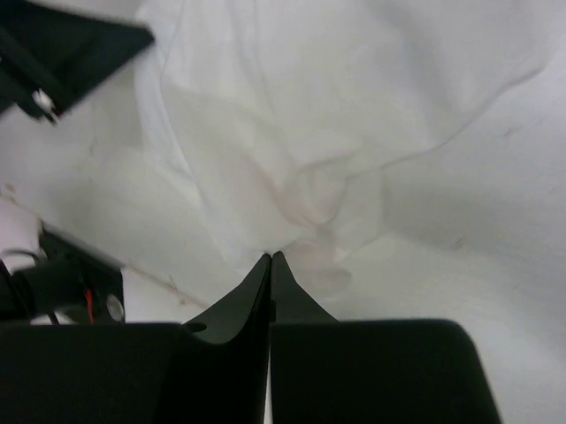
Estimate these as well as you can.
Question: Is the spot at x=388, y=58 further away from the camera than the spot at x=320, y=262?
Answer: No

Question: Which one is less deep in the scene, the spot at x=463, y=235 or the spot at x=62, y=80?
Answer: The spot at x=463, y=235

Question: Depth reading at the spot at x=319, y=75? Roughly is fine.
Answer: ~21 centimeters

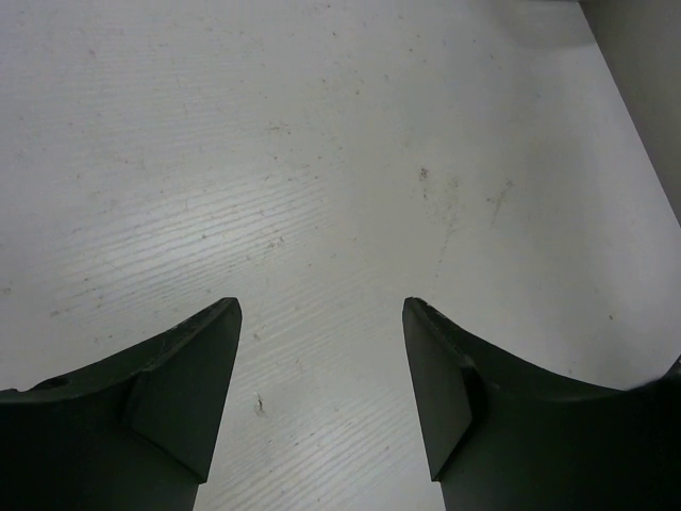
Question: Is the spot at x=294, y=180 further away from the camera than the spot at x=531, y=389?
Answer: Yes

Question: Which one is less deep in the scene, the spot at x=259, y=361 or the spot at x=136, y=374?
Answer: The spot at x=136, y=374

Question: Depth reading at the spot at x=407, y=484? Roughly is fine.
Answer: ~25 centimeters

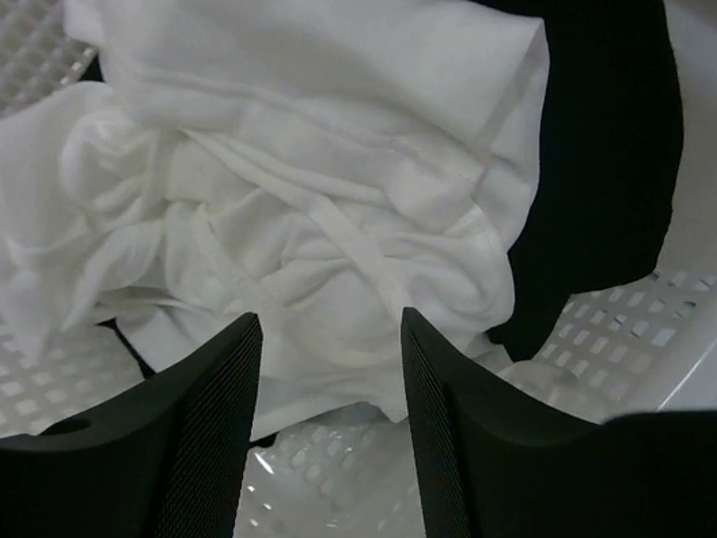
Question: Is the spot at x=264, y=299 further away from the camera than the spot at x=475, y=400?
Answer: Yes

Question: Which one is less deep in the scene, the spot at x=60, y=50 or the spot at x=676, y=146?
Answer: The spot at x=676, y=146

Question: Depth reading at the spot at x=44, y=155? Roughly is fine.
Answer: ~16 centimeters

